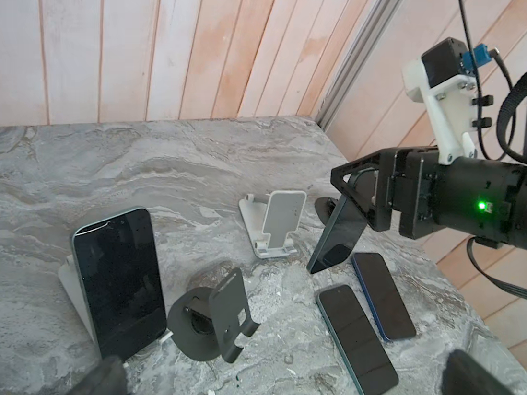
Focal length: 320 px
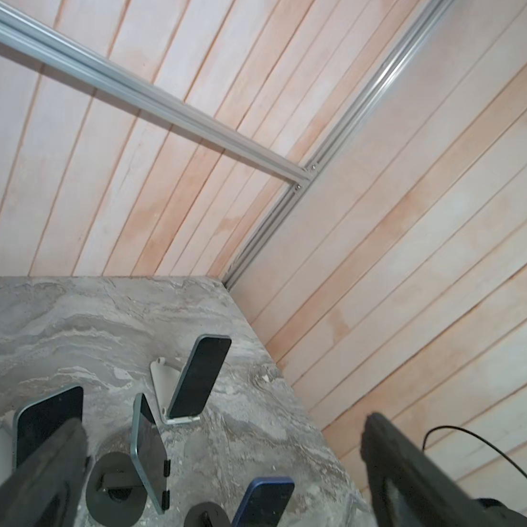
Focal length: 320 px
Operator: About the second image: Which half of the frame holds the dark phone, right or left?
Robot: Left
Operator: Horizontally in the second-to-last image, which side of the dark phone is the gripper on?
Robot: Right
